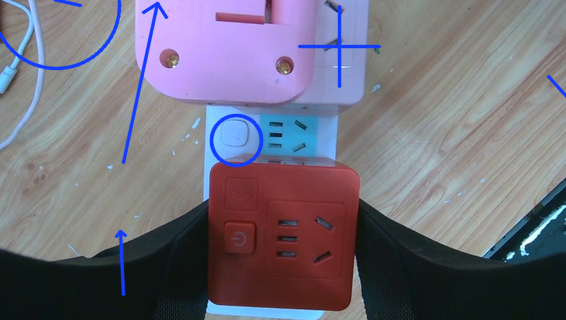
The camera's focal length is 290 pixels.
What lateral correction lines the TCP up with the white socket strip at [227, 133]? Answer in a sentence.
Lining my fingers up with the white socket strip at [227, 133] takes a sideways move of 35 mm left.
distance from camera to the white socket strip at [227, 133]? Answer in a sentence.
The camera sees the white socket strip at [227, 133] at a depth of 168 mm.
